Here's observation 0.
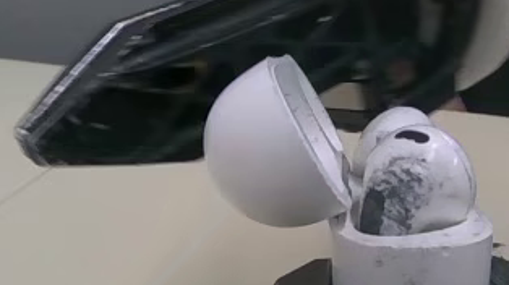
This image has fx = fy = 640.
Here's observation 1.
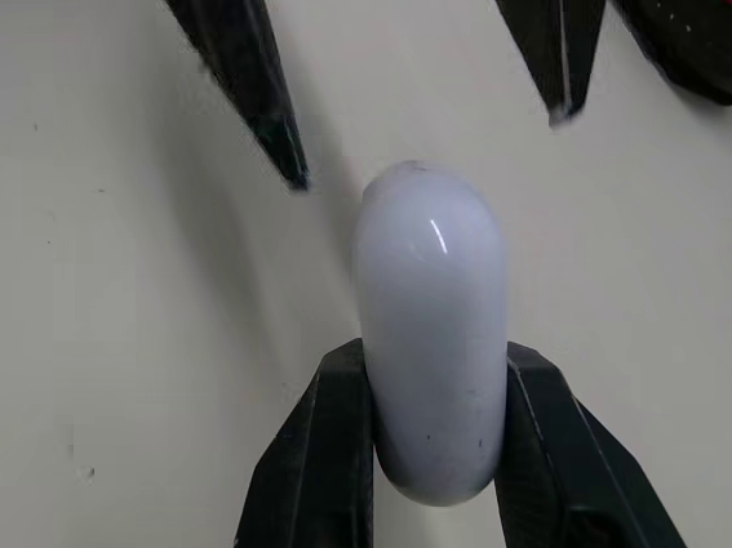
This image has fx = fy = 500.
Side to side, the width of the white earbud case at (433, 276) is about 20 millimetres.
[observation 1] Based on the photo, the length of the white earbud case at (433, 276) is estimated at 50 millimetres.
